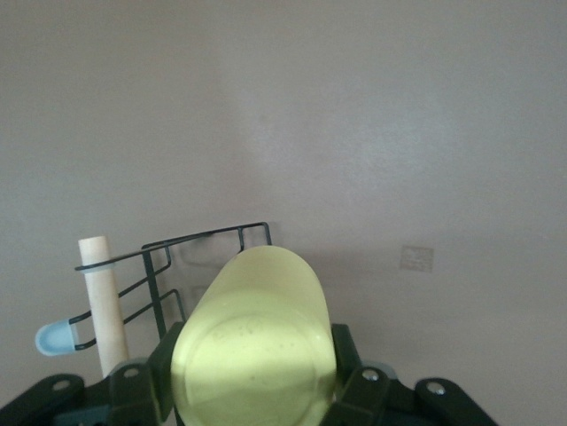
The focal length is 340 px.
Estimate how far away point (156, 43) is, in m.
0.346
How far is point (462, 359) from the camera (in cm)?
32.2
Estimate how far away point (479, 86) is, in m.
0.311
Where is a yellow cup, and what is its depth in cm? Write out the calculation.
Position in the image: (252, 341)
Opposite edges: (179, 335), (331, 335)
Apparent size = 331 - 179 = 152 px
Actual size ≈ 5.4 cm
Depth = focal length · actual size / apparent size = 340 · 5.4 / 152 = 12.1 cm
